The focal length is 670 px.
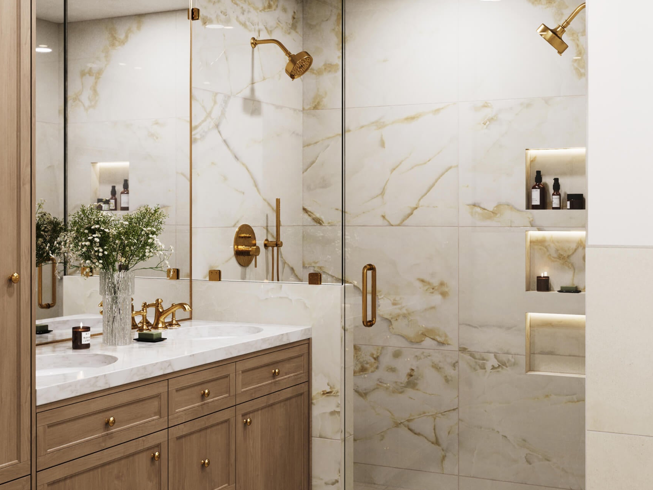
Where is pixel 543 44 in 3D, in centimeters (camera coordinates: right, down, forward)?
(99, -91, 308)

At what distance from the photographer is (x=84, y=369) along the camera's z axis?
2.08 metres

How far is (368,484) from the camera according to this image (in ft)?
10.5

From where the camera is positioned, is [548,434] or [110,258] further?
[548,434]

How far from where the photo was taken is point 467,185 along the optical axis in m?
3.20

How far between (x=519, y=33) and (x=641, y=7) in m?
1.43

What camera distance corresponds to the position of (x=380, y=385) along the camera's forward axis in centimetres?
322

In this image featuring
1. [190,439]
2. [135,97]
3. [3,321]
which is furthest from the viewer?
[135,97]

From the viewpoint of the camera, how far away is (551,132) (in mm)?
3048

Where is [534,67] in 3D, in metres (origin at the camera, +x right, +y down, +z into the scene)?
(0.95, -0.81, 3.09)

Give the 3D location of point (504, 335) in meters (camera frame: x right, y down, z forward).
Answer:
(0.82, 0.42, 3.11)

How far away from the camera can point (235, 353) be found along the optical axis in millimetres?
2438

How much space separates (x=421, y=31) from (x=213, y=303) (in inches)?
65.0

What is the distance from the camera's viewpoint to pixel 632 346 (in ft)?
5.81

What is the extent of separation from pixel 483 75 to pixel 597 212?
158 centimetres

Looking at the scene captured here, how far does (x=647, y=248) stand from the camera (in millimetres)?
1752

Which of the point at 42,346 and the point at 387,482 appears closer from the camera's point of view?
the point at 42,346

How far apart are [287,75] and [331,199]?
0.65 metres

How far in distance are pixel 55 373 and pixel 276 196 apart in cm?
143

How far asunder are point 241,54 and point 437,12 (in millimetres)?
966

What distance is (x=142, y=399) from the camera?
201cm

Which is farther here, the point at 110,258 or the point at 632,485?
the point at 110,258

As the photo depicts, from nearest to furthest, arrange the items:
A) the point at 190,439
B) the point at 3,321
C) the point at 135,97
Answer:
the point at 3,321 → the point at 190,439 → the point at 135,97
